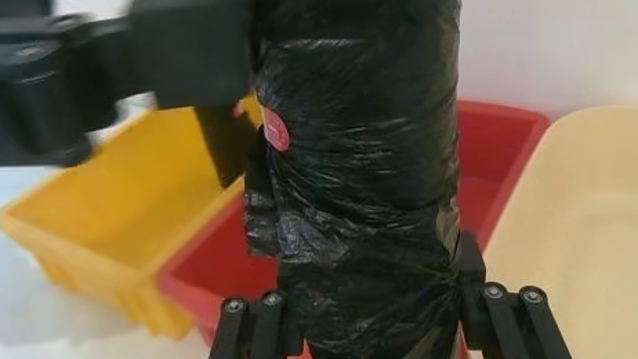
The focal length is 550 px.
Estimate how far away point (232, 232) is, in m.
0.37
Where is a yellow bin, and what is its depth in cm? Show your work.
Location: (102, 222)
Edge pixels: (68, 288), (219, 186)
Size in the image = sqrt((219 - 68)**2 + (288 - 186)**2) = 182 px
Physical size ~ 15.2 cm
Depth = focal length * physical size / size in the image = 550 * 15.2 / 182 = 45.9 cm
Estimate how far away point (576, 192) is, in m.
0.41
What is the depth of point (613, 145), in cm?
39.7
